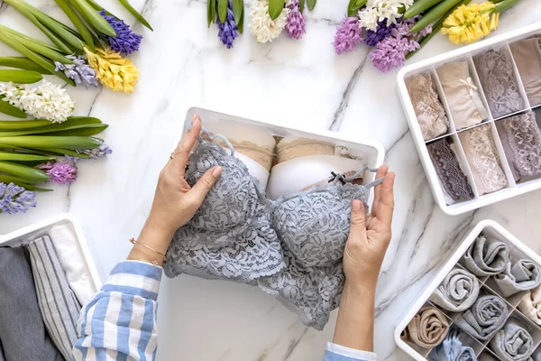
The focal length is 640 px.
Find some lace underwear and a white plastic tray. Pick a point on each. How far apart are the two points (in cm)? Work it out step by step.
Lace underwear: at (267, 235), depth ≈ 97.9 cm
White plastic tray: at (333, 137), depth ≈ 98.4 cm
Difference across the image ≈ 18.0 cm
Depth difference = 98.4 − 97.9 = 0.5 cm
Straight-line distance = √(difference across the image² + depth difference²) = √(18.0² + 0.5²) = 18.0 cm
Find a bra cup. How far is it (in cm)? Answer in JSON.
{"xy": [316, 223], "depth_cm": 94.8}
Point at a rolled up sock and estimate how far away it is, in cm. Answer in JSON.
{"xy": [483, 318], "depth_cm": 102.0}
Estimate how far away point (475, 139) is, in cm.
107.2
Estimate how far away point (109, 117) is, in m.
1.101
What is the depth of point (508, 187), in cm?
106.3
